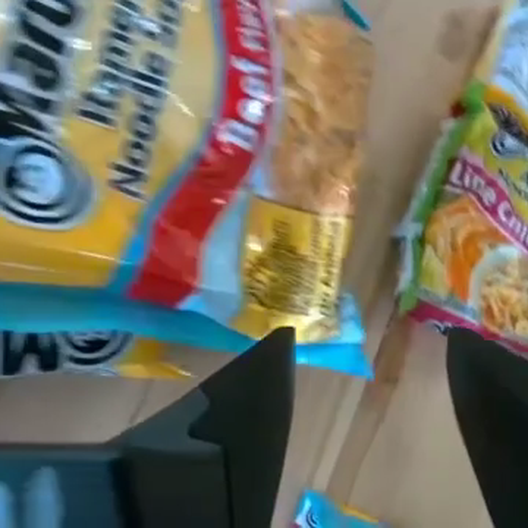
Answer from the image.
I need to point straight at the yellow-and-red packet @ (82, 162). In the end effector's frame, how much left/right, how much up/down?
left: 68 millimetres, up: 41 millimetres
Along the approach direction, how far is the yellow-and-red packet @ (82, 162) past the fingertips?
approx. 13 millimetres
